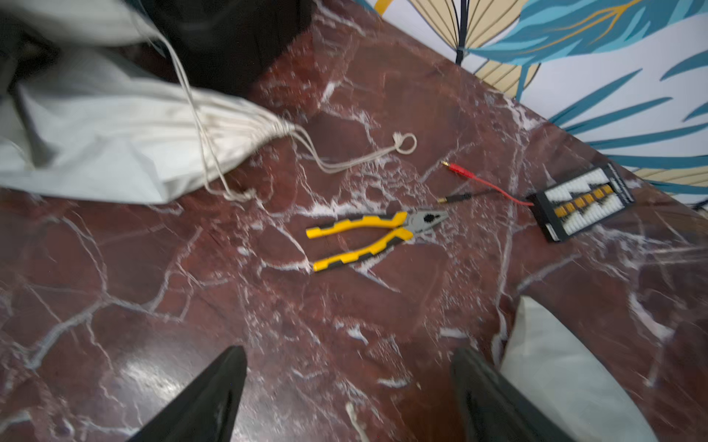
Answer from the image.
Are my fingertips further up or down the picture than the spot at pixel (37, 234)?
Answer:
Down
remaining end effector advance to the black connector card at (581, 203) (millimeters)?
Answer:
247 mm
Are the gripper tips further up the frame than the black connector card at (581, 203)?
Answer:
No
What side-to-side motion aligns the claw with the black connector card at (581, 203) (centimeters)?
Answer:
Right 31.3 cm
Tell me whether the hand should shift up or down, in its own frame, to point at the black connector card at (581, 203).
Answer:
Down
